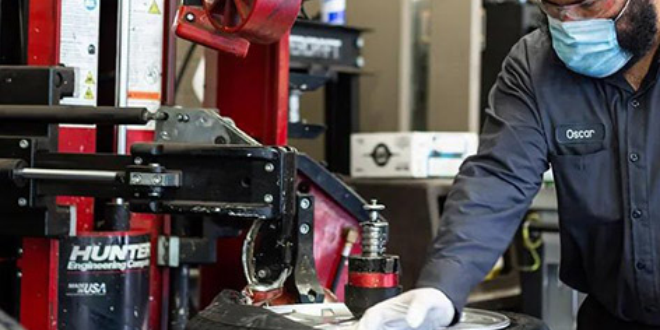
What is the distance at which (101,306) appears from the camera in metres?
2.58

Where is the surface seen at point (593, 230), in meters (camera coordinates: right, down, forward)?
(0.43, 0.11, 2.03)

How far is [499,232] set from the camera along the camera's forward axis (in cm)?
196

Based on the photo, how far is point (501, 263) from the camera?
5.29 m

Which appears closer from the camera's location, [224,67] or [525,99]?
[525,99]

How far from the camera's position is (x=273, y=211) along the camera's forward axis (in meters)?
2.22

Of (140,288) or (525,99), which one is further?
(140,288)

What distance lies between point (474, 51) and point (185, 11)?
290 cm

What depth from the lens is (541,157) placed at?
201cm

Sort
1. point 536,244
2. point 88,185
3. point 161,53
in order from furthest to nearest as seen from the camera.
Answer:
1. point 536,244
2. point 161,53
3. point 88,185

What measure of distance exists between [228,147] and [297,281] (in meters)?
0.33

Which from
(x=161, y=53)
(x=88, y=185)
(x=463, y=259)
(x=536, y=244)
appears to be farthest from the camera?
(x=536, y=244)

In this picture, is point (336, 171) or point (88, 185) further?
point (336, 171)

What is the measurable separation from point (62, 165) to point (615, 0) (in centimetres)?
104

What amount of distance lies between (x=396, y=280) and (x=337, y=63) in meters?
2.67

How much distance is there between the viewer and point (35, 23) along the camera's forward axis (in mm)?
2531

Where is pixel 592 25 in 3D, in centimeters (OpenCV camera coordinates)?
(40, -21, 191)

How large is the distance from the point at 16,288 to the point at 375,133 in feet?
9.40

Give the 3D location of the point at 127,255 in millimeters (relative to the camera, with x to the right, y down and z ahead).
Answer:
(-421, 188, 2609)

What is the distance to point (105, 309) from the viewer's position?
258 centimetres

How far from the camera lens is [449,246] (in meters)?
1.91

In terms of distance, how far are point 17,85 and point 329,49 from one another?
2190mm

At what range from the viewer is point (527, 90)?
6.66ft
